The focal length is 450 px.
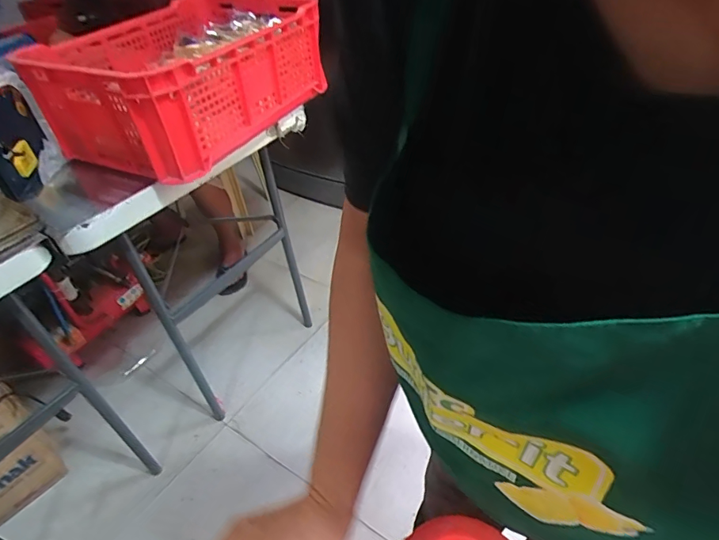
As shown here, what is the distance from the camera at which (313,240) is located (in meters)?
1.695

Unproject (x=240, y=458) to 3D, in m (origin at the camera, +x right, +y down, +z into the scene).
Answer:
(-0.318, 0.505, 1.200)

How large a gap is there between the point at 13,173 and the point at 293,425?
876 mm

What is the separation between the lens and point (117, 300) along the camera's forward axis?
1.467 m

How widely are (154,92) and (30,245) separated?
300mm

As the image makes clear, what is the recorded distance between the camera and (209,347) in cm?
144.4

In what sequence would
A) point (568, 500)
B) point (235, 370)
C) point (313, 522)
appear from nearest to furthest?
point (568, 500) < point (313, 522) < point (235, 370)

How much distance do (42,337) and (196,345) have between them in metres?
0.408

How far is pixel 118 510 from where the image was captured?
1080mm

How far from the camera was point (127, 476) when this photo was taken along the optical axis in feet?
3.726

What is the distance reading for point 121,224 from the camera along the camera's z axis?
30.51 inches

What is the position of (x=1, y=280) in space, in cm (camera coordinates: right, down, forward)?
(-51.6, 1.6, 66.3)

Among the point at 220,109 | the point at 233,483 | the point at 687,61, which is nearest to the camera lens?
the point at 687,61

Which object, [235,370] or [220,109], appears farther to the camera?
[235,370]

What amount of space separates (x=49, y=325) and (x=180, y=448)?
0.504 m

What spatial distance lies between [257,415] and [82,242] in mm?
737

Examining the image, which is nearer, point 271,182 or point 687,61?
point 687,61

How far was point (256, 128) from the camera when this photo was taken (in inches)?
36.49

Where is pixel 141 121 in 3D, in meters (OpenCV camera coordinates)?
(-0.340, -0.230, 0.722)

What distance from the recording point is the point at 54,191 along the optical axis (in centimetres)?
85.2

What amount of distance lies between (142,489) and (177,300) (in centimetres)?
64.6

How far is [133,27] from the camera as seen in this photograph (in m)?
1.016

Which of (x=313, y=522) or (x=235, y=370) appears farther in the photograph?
(x=235, y=370)
